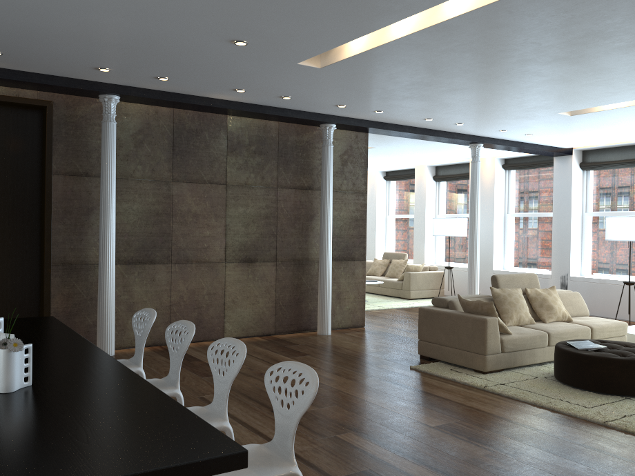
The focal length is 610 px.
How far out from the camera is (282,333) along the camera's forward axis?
8.39 m

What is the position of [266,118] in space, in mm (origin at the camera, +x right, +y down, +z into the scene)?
(-674, -1569, 8008)

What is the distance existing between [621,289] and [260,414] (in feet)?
26.0

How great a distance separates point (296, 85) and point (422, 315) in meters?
2.90

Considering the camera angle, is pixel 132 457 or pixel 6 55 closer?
pixel 132 457

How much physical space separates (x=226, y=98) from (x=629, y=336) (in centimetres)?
591

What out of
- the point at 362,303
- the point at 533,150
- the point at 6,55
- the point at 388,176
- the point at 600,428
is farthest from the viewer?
the point at 388,176

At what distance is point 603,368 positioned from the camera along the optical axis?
5.45m

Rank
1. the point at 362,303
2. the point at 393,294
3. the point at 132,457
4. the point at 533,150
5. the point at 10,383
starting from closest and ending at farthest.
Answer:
the point at 132,457
the point at 10,383
the point at 362,303
the point at 533,150
the point at 393,294

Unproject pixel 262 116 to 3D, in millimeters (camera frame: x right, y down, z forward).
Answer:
(-710, -1567, 7909)

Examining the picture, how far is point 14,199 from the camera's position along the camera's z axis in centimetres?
675

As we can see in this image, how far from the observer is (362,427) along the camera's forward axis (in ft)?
14.8

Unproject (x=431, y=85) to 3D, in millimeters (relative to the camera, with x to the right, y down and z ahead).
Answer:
(1213, -1616, 6490)

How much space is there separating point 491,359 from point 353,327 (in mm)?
3112

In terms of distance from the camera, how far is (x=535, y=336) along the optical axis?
258 inches

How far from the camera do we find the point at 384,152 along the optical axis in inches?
478

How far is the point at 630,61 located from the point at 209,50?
12.3 ft

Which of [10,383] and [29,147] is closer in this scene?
[10,383]

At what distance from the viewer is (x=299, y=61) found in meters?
5.64

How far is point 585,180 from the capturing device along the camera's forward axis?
11312mm

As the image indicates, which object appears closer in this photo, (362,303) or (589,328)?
(589,328)

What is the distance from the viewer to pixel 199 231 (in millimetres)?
7695

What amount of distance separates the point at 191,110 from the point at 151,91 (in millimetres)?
781
